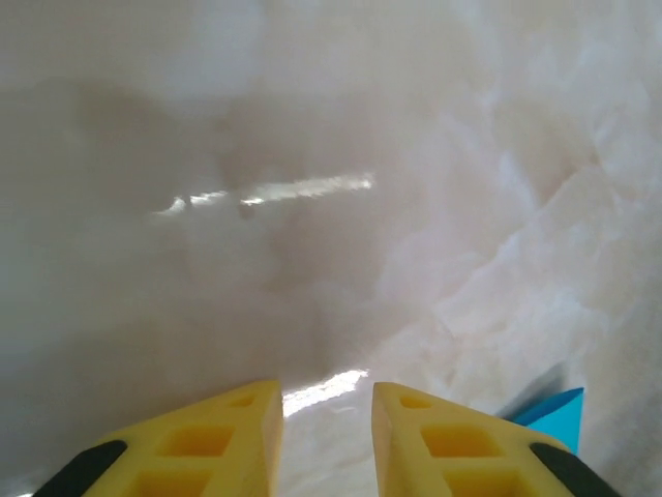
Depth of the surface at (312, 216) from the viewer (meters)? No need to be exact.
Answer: around 0.09 meters
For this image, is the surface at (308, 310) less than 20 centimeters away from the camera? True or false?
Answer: true
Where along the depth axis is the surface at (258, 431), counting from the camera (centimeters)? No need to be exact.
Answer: around 7 centimeters
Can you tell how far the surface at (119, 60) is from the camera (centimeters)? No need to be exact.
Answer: around 7 centimeters
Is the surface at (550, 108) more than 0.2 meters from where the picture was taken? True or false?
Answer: false
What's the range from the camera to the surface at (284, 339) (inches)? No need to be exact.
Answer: around 4 inches
